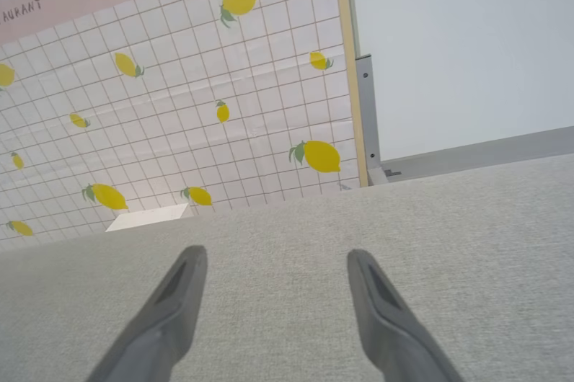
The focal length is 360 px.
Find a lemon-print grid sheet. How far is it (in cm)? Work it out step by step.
Location: (50, 144)
Endpoints: (93, 13), (127, 211)
Span in pixels = sqrt((127 - 93)**2 + (211 - 13)**2) = 201 px
Actual span ~ 46.5 cm
Depth = focal length * actual span / span in pixels = 360 * 46.5 / 201 = 83.3 cm
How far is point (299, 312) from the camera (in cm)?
22.3
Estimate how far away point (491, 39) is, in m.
0.793
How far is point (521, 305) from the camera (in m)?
0.190
